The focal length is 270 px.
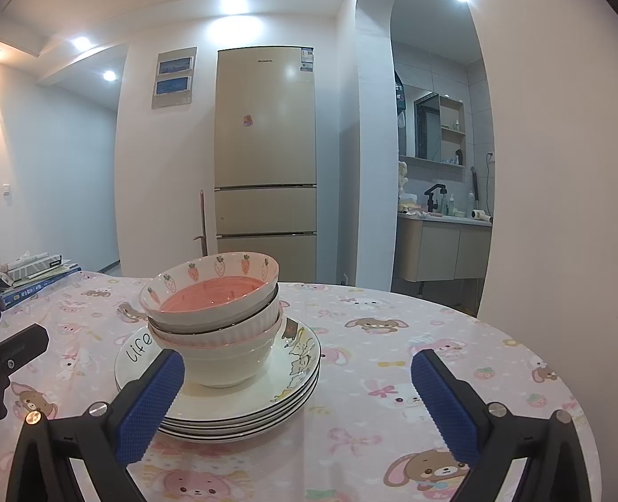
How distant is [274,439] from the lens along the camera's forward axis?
18.3cm

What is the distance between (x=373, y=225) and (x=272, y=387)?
138.8 centimetres

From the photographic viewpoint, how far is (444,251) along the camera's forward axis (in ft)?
5.295

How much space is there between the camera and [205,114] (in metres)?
1.633

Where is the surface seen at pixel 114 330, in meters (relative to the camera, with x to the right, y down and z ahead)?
(-0.301, 0.117, 0.331)

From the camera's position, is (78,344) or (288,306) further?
(288,306)

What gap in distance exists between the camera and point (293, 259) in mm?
1423

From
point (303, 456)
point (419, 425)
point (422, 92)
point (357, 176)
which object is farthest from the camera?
point (422, 92)

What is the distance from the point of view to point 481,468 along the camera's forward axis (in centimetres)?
3.9

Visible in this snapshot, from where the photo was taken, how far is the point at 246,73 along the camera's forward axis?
1190mm

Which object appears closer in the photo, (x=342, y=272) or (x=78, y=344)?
(x=78, y=344)

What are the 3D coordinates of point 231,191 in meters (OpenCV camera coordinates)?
(-0.384, -0.304, 1.315)

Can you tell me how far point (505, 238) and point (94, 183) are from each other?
3.848 meters

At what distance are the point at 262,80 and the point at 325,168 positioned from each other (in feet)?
2.577

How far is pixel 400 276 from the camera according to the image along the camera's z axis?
171.0 centimetres

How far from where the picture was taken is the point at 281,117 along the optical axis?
1.270 meters

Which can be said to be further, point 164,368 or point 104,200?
point 104,200

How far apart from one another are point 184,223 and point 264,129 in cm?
90.8

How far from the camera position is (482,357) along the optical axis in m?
0.290

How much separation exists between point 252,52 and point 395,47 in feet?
4.367

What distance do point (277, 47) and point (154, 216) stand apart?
1.381m

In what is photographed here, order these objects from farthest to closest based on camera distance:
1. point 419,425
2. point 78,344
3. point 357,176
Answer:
1. point 357,176
2. point 78,344
3. point 419,425

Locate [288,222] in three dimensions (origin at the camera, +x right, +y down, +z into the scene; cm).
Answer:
(-10.4, -14.7, 138.1)
